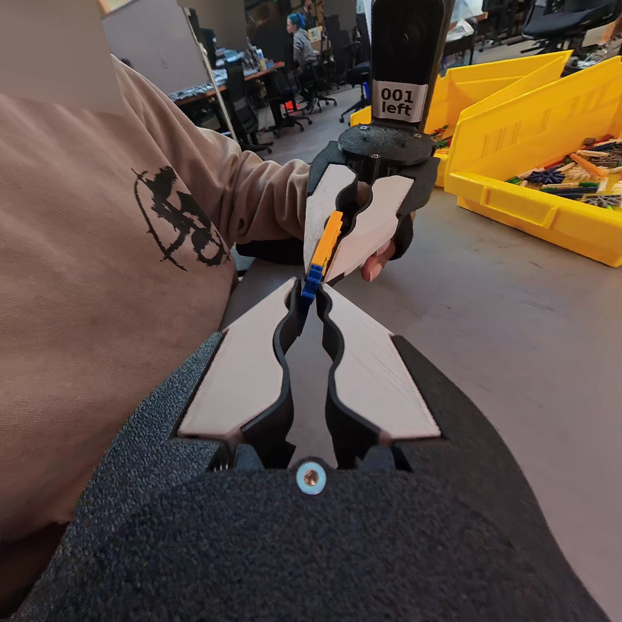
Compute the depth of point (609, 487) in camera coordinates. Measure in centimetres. 14.1
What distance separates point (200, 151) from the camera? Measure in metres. 0.357
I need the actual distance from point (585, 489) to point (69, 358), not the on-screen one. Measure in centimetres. 33.0
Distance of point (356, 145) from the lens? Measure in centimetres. 19.9
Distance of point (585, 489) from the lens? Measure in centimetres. 14.3
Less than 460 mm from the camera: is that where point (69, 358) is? yes
